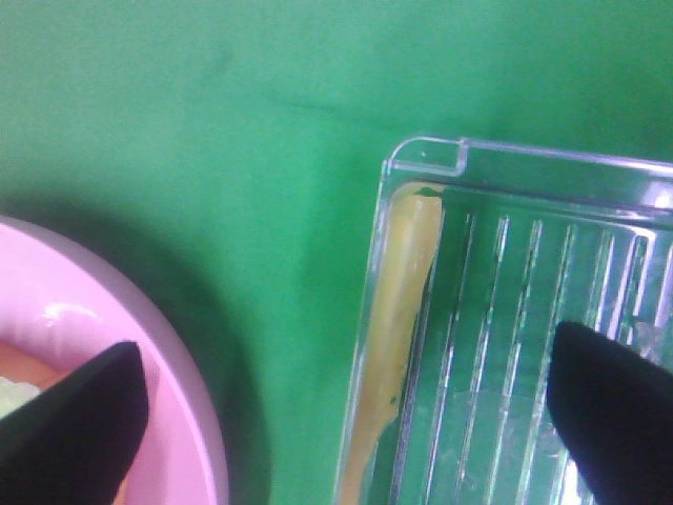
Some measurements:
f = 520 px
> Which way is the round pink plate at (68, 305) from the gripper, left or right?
left
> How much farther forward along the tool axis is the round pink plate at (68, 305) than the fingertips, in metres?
0.090
